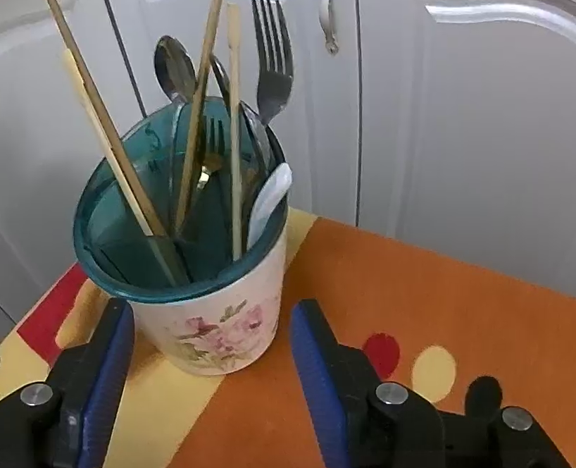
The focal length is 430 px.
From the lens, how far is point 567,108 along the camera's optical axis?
1.452 feet

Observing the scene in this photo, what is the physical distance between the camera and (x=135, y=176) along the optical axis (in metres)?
0.254

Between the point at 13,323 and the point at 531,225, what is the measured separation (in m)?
0.899

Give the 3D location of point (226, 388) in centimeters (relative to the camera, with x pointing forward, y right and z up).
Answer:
(27.9, -3.8, -10.5)

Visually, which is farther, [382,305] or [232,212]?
[382,305]

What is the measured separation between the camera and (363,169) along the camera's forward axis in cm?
68.5

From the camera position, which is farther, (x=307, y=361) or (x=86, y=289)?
(x=86, y=289)

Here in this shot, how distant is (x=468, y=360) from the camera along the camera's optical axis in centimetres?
27.8

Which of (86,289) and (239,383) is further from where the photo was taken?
(86,289)

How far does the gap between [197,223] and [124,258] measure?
0.053m

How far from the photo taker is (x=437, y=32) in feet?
1.527

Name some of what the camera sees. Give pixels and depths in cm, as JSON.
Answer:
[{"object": "utensil cup", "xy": [202, 264], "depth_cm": 27.9}, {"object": "patterned cloth", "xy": [519, 370], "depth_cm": 26.7}]

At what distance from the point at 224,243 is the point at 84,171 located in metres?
0.587

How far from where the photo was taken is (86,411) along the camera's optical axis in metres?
0.072

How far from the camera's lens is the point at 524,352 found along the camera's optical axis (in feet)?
0.903

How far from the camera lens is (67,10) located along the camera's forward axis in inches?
22.70

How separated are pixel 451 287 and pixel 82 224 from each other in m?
0.264

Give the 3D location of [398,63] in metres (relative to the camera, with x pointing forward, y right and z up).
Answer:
(0.523, 0.151, 0.215)
